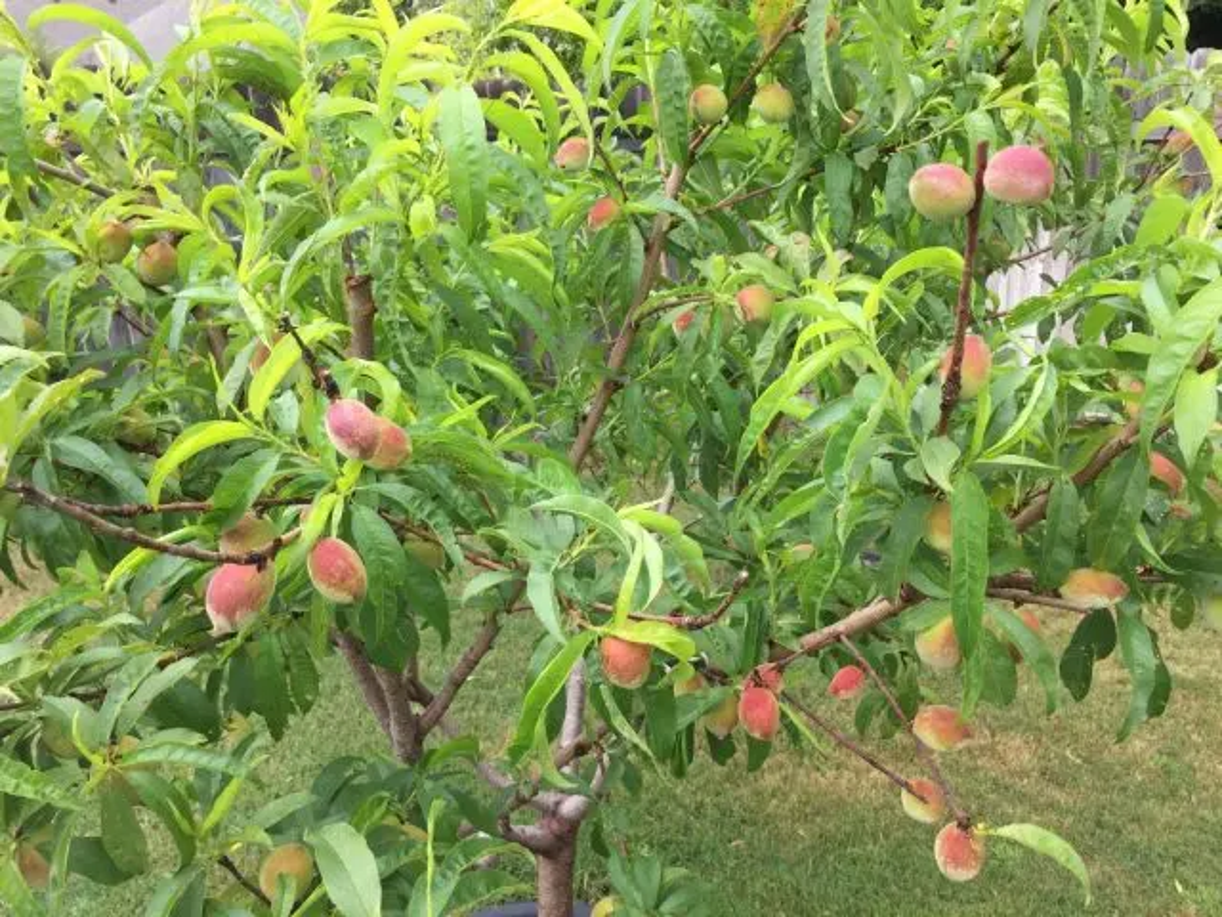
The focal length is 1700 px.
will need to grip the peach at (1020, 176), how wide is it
3.9 centimetres
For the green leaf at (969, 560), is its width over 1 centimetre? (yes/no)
Yes
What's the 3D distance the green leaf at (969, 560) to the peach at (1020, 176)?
27.8 centimetres
